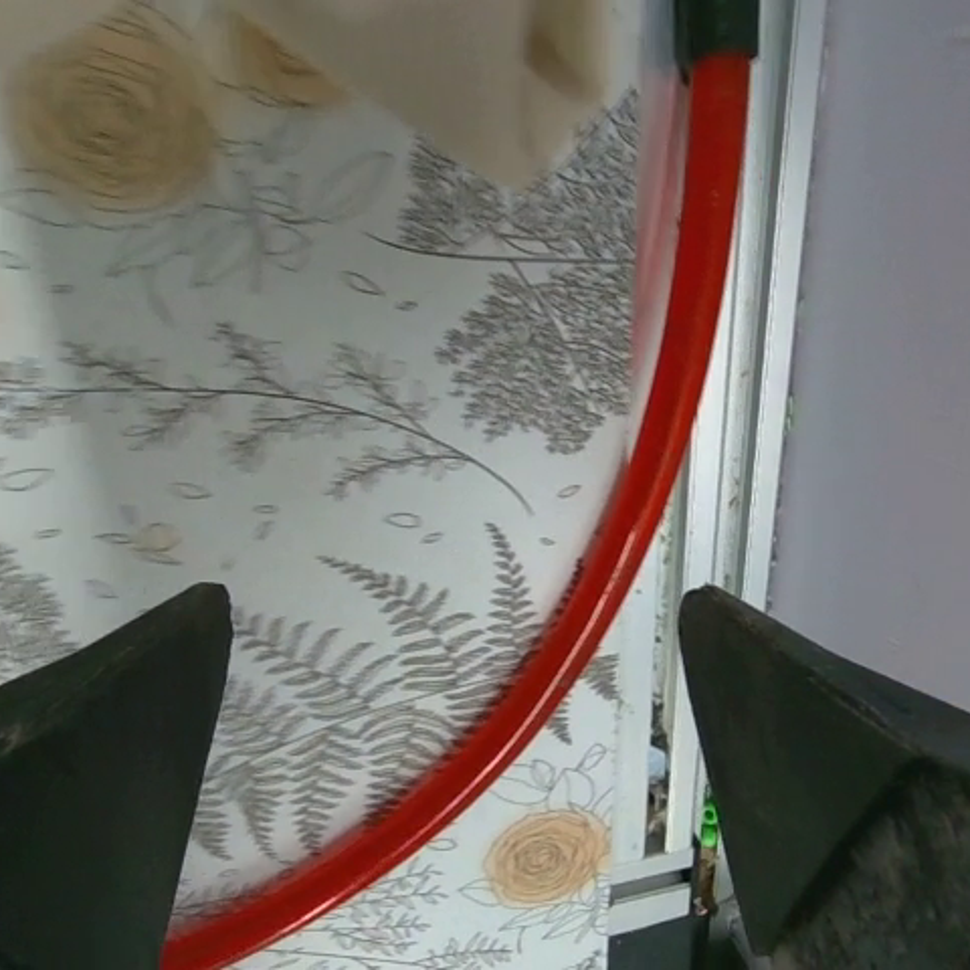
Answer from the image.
Prompt: How far is the beige garment at pixel (x=483, y=69) from my fingertips (cm)? Number only.
Response: 8.3

